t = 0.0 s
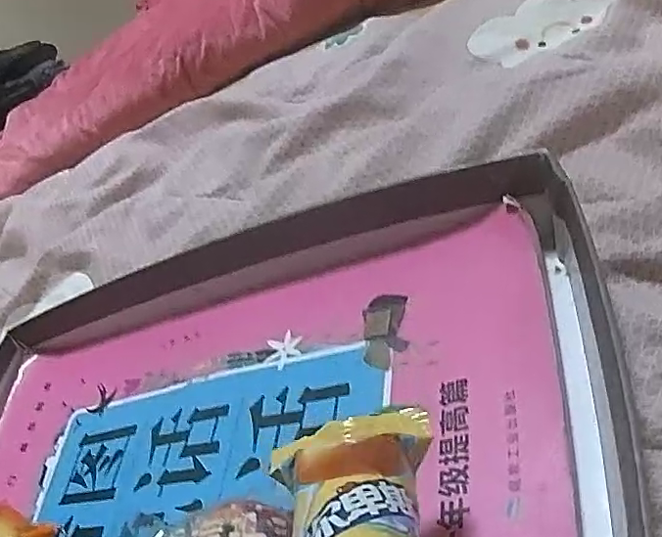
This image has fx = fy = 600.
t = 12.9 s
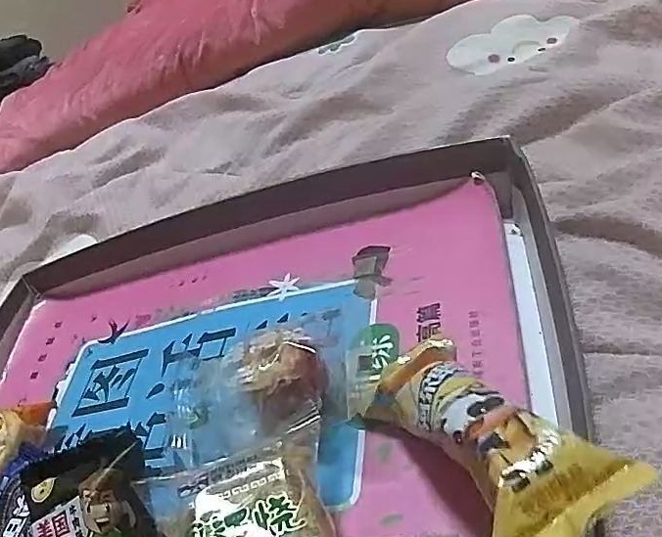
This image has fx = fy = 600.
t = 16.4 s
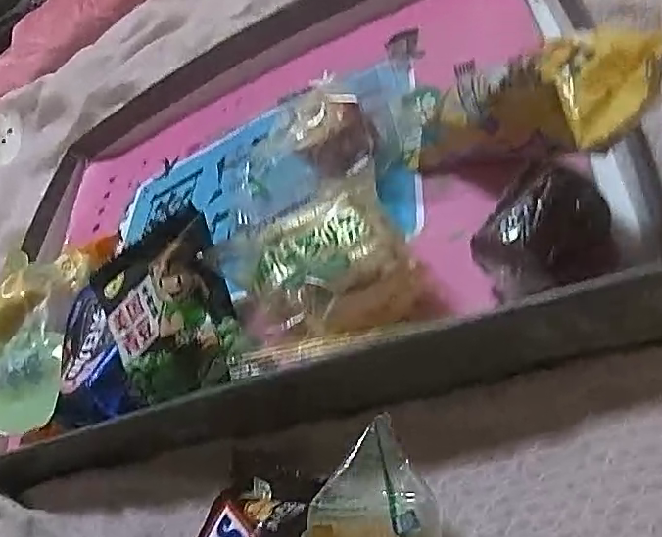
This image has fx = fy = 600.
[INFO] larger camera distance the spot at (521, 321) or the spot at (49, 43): spot at (49, 43)
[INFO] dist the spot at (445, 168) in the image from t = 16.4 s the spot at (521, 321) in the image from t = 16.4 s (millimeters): 92
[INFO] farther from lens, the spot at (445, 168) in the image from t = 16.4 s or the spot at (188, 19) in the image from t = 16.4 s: spot at (188, 19) in the image from t = 16.4 s
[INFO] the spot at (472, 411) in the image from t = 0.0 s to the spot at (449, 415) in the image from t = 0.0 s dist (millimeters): 7
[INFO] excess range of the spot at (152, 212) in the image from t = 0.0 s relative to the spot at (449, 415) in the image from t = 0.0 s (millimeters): 218
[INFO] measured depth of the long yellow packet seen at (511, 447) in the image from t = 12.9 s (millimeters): 132
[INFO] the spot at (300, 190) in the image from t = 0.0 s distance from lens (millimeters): 316
